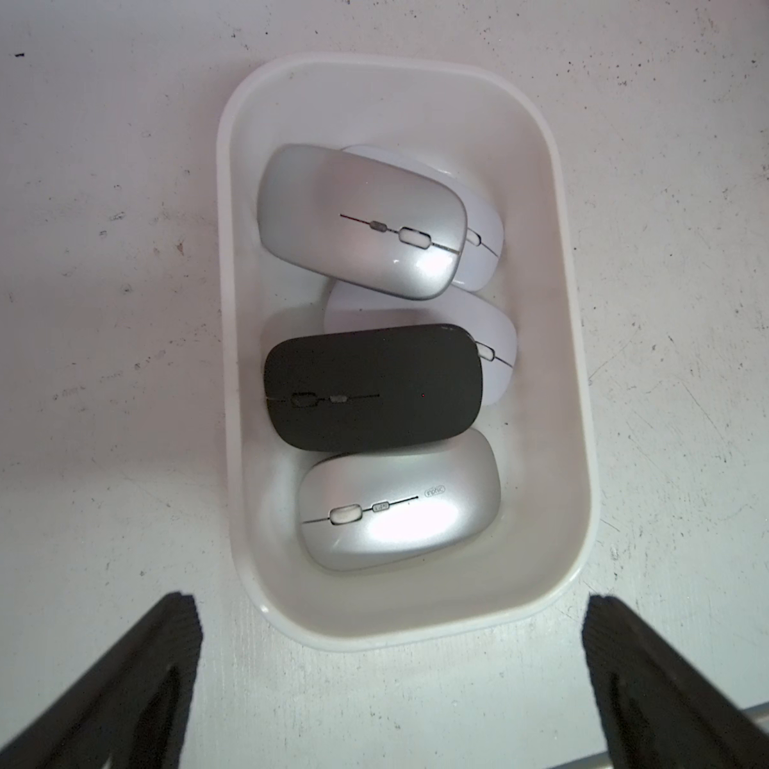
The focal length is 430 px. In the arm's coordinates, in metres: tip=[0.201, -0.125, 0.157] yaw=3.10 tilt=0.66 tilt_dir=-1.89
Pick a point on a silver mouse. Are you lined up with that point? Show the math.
Silver mouse: at (398, 512)
Spot straight below the gripper: (355, 527)
Error right in the picture ≈ 0.021 m
Error up in the picture ≈ 0.006 m
Picture right, in the arm's axes = (cos(yaw), sin(yaw)) = (cos(3.10), sin(3.10)) = (-0.999, 0.042)
Picture up, in the arm's axes = (-sin(yaw), cos(yaw)) = (-0.042, -0.999)
Move = error right * picture right + error up * picture up = 0.021 * (-0.999, 0.042) + 0.006 * (-0.042, -0.999) = (-0.021, -0.005) m
New position = tip + move = (0.201, -0.125) + (-0.021, -0.005) = (0.180, -0.130) m
Length of the move = sqrt((-0.021)^2 + (-0.005)^2) = 0.022 m
Lined up (within 0.02 m)? 0.022 >= 0.02, so no
